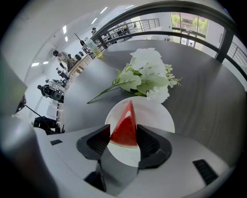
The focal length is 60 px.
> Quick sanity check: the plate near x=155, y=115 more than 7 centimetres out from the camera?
yes
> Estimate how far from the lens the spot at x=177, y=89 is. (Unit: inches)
approx. 4.2 inches
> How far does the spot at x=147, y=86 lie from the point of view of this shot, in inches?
approx. 4.0 inches
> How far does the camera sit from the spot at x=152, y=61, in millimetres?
approx. 84 millimetres
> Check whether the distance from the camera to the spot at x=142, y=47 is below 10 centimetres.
no
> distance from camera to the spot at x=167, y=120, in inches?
approx. 3.4 inches
